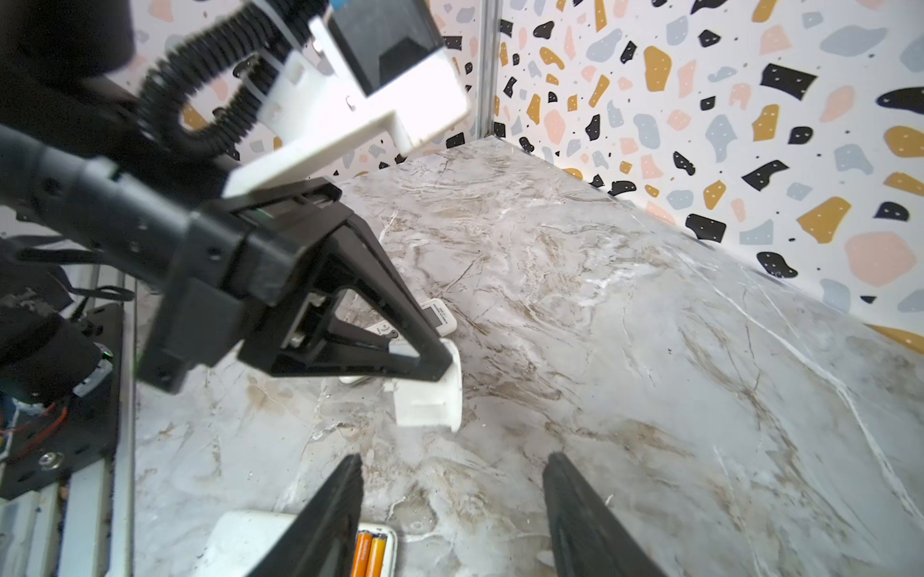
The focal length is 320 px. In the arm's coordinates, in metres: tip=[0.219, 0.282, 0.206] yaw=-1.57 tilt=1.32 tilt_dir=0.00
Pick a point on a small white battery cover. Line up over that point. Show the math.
Small white battery cover: pixel (429, 399)
Spot straight below the gripper: below the picture
Offset right in the picture ≈ -0.011 m
Offset up in the picture ≈ 0.050 m
Picture right, in the arm's axes = (cos(yaw), sin(yaw)) = (cos(-1.57), sin(-1.57)) = (0.001, -1.000)
Picture up, in the arm's axes = (-sin(yaw), cos(yaw)) = (1.000, 0.001)
Move = offset right × picture right + offset up × picture up = -0.011 × (0.001, -1.000) + 0.050 × (1.000, 0.001) = (0.050, 0.011) m
Goal = tip + move = (0.219, 0.282) + (0.050, 0.011) = (0.269, 0.293) m
Length of the move = √(0.050² + 0.011²) = 0.051 m
Lined up already (within 0.02 m)? 0.051 ≥ 0.02, so no
